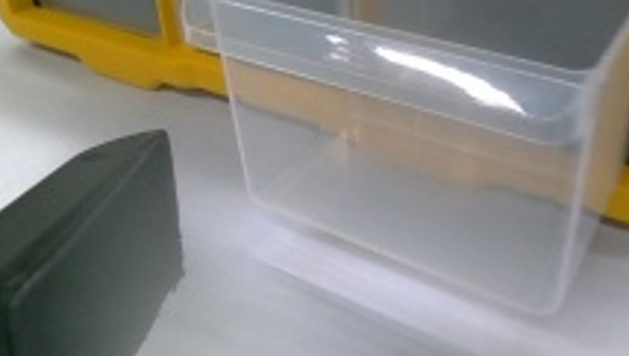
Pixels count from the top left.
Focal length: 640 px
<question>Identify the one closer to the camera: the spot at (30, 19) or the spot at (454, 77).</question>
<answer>the spot at (454, 77)</answer>
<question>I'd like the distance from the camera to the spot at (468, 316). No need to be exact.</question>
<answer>210 mm</answer>
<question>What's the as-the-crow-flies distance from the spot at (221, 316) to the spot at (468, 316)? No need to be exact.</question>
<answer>81 mm</answer>
